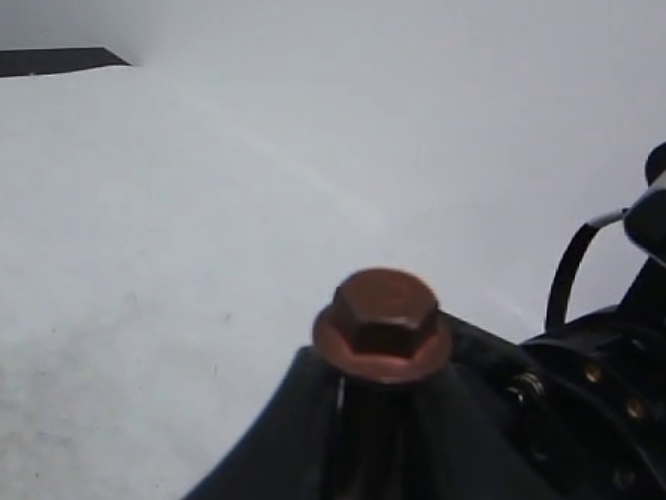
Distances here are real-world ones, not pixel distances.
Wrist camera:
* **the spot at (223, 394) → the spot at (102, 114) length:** 14.6 inches
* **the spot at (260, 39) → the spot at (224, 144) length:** 4.7 inches
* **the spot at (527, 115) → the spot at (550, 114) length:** 0.8 inches
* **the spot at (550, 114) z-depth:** 26.8 inches
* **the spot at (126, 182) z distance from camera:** 24.9 inches
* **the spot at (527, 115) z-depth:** 27.2 inches
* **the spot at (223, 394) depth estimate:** 18.5 inches
